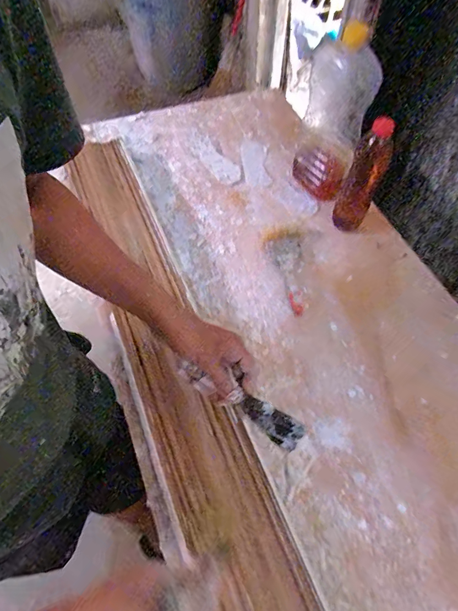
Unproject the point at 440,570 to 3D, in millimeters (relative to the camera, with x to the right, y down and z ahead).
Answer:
(267, 335, 489)

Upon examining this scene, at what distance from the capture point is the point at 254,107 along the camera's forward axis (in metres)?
1.012

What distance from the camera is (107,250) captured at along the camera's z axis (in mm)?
470

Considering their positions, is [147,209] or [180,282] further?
[147,209]

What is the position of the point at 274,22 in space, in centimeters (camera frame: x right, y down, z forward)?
(21.1, -131.3, 179.2)

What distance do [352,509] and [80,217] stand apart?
0.518m

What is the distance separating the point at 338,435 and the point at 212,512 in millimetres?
216

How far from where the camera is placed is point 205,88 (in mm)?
2151

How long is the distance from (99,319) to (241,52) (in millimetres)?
1975

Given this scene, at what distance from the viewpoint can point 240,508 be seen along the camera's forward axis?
48.2 centimetres

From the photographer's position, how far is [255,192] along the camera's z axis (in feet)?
2.727

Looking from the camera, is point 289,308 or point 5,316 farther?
point 289,308

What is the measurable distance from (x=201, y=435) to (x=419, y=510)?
313 mm

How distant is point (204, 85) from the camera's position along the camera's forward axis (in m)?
2.125

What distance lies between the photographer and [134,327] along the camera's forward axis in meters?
0.596

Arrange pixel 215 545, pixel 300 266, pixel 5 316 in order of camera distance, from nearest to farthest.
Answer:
pixel 5 316, pixel 215 545, pixel 300 266

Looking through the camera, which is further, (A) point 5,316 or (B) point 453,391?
(B) point 453,391

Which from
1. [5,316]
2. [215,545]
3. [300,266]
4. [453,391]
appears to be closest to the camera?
[5,316]

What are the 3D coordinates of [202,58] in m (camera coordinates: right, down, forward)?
(-0.146, -1.379, 2.158)

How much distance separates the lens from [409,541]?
0.504 m

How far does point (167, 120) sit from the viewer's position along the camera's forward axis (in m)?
0.970

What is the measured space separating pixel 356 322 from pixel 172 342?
352mm

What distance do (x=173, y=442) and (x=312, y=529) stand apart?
0.218m
